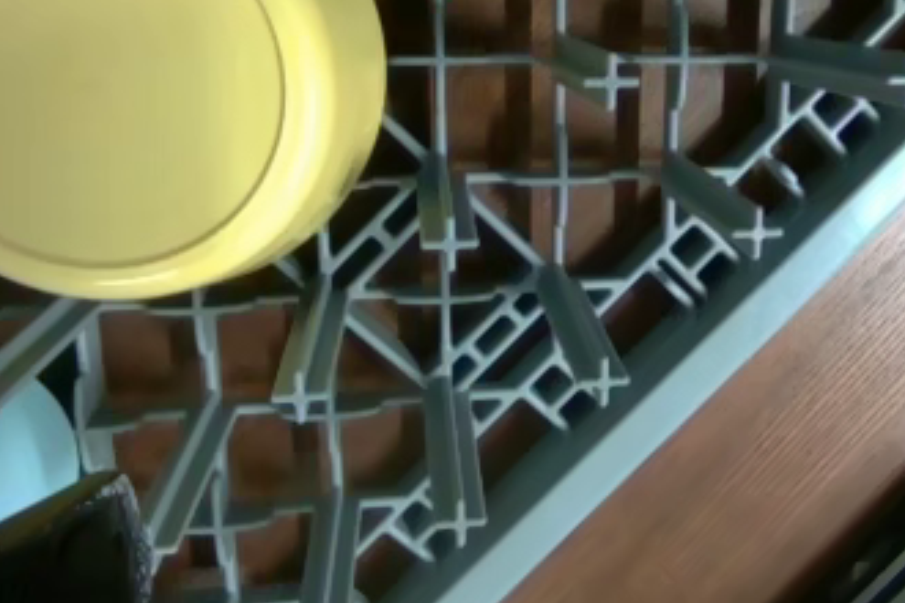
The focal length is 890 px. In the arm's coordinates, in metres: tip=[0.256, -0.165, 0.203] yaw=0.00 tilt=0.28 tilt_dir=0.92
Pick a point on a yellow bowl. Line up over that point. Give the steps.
Yellow bowl: pixel (113, 45)
Going straight down, the gripper lands at: (463, 187)
Offset right in the picture ≈ -0.077 m
Offset up in the picture ≈ 0.046 m
Picture right, in the arm's axes = (cos(yaw), sin(yaw)) = (cos(0.00), sin(0.00)) = (1.000, 0.000)
Picture up, in the arm's axes = (-sin(yaw), cos(yaw)) = (0.000, 1.000)
Move = offset right × picture right + offset up × picture up = -0.077 × (1.000, 0.000) + 0.046 × (0.000, 1.000) = (-0.077, 0.046) m
Target = tip + move = (0.256, -0.165) + (-0.077, 0.046) = (0.179, -0.119) m
Length of the move = √((-0.077)² + 0.046²) = 0.090 m
Lined up before moving (within 0.02 m)? 0.090 ≥ 0.02, so no
